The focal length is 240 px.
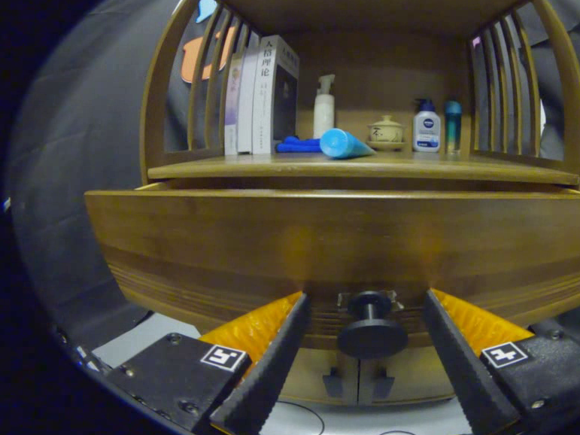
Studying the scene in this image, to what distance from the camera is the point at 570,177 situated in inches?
4.72

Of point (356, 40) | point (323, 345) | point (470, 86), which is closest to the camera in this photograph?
point (323, 345)

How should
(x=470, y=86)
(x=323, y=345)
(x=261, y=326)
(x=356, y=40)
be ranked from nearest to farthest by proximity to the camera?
(x=261, y=326)
(x=323, y=345)
(x=470, y=86)
(x=356, y=40)

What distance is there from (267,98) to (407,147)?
0.323 meters

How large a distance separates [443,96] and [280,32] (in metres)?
0.457

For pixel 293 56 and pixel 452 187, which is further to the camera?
pixel 293 56

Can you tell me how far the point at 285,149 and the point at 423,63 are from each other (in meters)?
0.400

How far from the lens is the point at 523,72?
0.173m

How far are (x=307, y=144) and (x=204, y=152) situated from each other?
18.1cm

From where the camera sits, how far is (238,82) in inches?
15.10

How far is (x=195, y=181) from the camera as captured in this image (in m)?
0.246

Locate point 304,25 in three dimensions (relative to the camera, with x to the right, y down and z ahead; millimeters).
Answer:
(-21, -519, 402)

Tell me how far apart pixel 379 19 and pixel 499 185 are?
0.513 meters

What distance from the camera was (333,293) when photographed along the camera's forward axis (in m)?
0.141

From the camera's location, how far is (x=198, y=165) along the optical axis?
25.7cm

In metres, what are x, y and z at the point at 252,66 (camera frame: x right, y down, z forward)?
(-0.097, -0.310, 0.365)

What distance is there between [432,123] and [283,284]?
479mm

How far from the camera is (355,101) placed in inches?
18.48

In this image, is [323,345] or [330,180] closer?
[323,345]

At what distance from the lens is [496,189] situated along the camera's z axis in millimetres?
159

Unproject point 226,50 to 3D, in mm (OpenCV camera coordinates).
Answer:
(-169, -370, 368)

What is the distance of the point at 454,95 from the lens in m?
0.390

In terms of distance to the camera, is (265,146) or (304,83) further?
(304,83)
